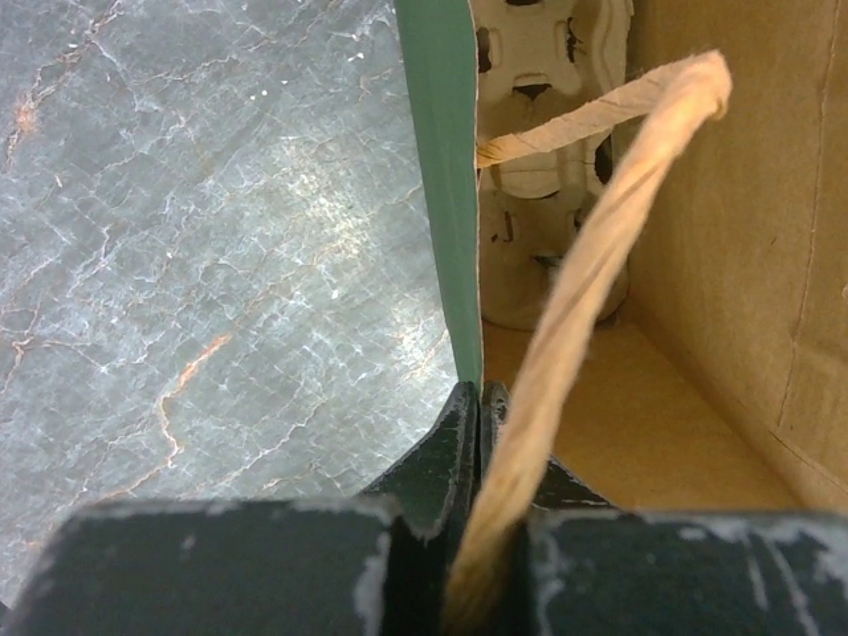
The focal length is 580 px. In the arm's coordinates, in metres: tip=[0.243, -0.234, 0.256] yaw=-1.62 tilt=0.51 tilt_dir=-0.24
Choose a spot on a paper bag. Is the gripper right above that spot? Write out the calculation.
Paper bag: at (803, 255)
Where the gripper would land: (442, 211)
Offset right in the image ~ 0.114 m
Offset up in the image ~ 0.021 m (measured in the arm's xy plane; from this camera angle, the point appears below the landing spot)
Image right, in the arm's axes = (cos(yaw), sin(yaw)) = (cos(-1.62), sin(-1.62)) = (-0.049, -0.999)
Image up, in the arm's axes = (-sin(yaw), cos(yaw)) = (0.999, -0.049)
Move = offset right * image right + offset up * image up = 0.114 * (-0.049, -0.999) + 0.021 * (0.999, -0.049) = (0.015, -0.115) m
Goal = tip + move = (0.243, -0.234) + (0.015, -0.115) = (0.258, -0.349) m
Distance to move = sqrt(0.015**2 + (-0.115)**2) = 0.116 m
Lined up (within 0.02 m)? 0.116 >= 0.02, so no
